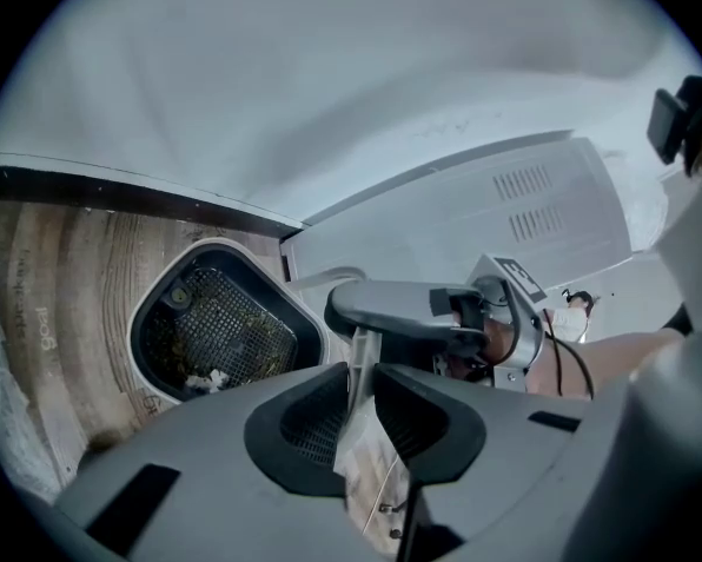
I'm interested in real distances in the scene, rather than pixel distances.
Can you measure the point at 522,310 to the point at 478,248? No need to be exact.
0.21 metres
Give the 3D distance separating the point at 370,323 and the point at 336,140. No need to be exact.
0.24 metres
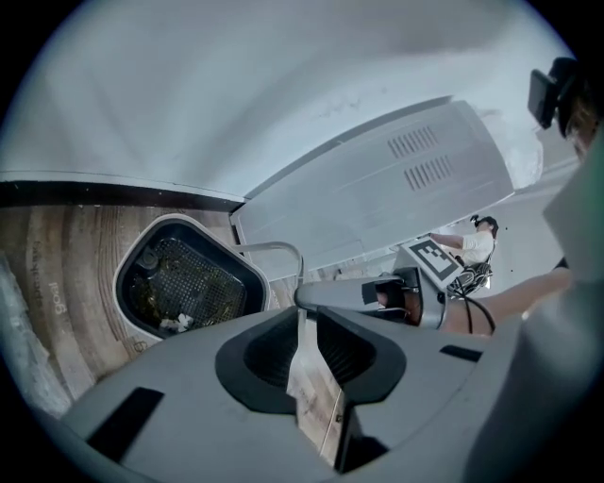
Can you measure the point at 336,135 to the white vented panel at 387,179? No need to be exact.
0.16 metres
Give the 3D distance separating the point at 226,163 and the point at 272,134. No need to be exact.
0.11 metres
